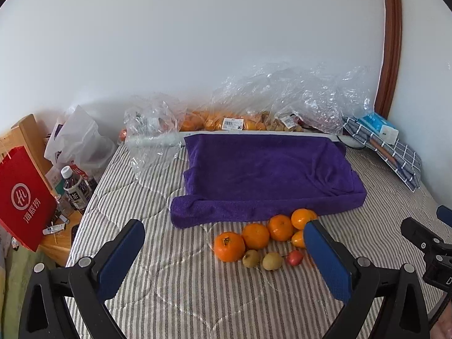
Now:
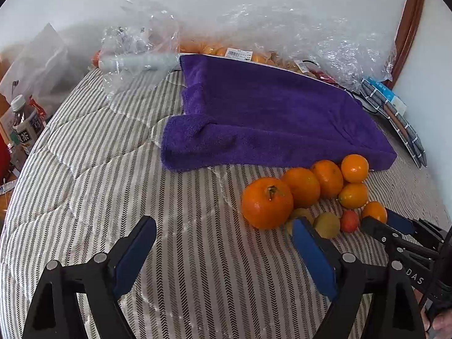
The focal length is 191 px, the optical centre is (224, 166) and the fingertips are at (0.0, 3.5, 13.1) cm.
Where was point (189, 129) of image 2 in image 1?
[184, 205]
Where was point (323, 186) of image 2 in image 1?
[273, 234]
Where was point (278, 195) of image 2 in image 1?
[230, 243]
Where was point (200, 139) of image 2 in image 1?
[191, 210]
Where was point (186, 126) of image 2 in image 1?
[183, 203]
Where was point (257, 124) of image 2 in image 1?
[236, 191]
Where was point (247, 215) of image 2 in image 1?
[216, 254]
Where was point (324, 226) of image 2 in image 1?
[266, 262]
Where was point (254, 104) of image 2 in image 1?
[238, 172]
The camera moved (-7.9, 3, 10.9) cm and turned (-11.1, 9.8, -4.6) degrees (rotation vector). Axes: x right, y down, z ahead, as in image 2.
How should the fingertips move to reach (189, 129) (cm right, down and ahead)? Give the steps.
Same point in image 1: (184, 205)
Lens distortion: small
With the camera's turn undone = (184, 205) rotated by (11.1, -9.8, 4.6) degrees = (148, 164)
Shift in x = 148 - 189 = -41 px
Pixels from centre = 148 - 224 = -76 px
Depth = (focal length * move right - pixels from centre * move ahead) / shift = (191 * (-7.9) - (-76) * 10.9) / (-41) = (-1508.9 - (-828.4)) / (-41) = -680.5 / (-41) = 16.6 cm
Right of the camera = (x - centre x) * depth / focal length = (189 - 224) * 16.6 / 191 = -3.0 cm
Down from the camera = (y - centre y) * depth / focal length = (129 - 166) * 16.6 / 191 = -3.2 cm
Offset = (right, down, depth) - fingertips = (-3.0, -3.2, 16.6) - (0.0, 3.5, 13.1) = (-3.0, -6.7, 3.5) cm
Between the fingers? no
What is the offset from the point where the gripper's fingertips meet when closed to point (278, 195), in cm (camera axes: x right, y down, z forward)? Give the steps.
Same point in image 1: (230, 243)
Lens distortion: small
With the camera's turn undone = (230, 243) rotated by (11.1, -9.8, 4.6) degrees = (193, 202)
Shift in x = 193 - 278 = -85 px
Pixels from centre = 193 - 224 = -31 px
Depth = (focal length * move right - pixels from centre * move ahead) / shift = (191 * (-7.9) - (-31) * 10.9) / (-85) = (-1508.9 - (-337.9)) / (-85) = -1171 / (-85) = 13.8 cm
Right of the camera ~ 4.1 cm
Down from the camera ~ 2.1 cm
Offset = (right, down, depth) - fingertips = (4.1, 2.1, 13.8) - (0.0, 3.5, 13.1) = (4.1, -1.4, 0.7) cm
Between the fingers? maybe
